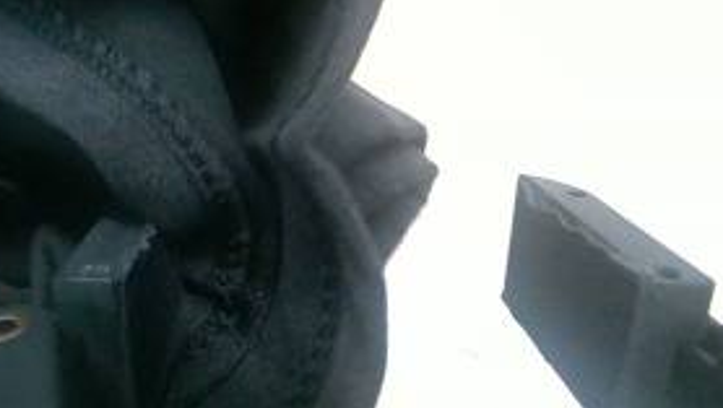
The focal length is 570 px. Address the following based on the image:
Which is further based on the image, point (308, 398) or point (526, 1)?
point (526, 1)

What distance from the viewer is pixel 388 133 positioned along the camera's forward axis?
4.29 inches

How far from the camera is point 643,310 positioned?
0.073 meters

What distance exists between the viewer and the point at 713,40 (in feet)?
0.531

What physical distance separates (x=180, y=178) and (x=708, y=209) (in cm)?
12.1

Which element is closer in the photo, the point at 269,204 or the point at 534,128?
the point at 269,204

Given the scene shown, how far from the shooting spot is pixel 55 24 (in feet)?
0.248

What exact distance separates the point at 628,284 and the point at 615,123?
90 millimetres

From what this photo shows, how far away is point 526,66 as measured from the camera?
161mm

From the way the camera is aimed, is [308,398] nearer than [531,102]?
Yes

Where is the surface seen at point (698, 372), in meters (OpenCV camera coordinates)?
(0.040, 0.020, 0.073)

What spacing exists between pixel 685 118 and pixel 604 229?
89 mm

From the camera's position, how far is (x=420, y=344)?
0.133m

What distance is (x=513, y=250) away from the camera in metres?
0.100

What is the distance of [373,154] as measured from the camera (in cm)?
10.7

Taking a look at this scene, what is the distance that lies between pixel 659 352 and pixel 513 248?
3.0 cm

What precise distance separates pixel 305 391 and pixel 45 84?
59 mm

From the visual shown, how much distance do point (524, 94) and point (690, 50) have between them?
0.153 ft

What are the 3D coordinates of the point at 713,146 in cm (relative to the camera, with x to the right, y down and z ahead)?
(8.7, -1.4, 15.0)

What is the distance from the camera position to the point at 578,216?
8.7cm

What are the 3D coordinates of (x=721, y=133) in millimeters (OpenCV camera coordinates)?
(90, -18, 151)
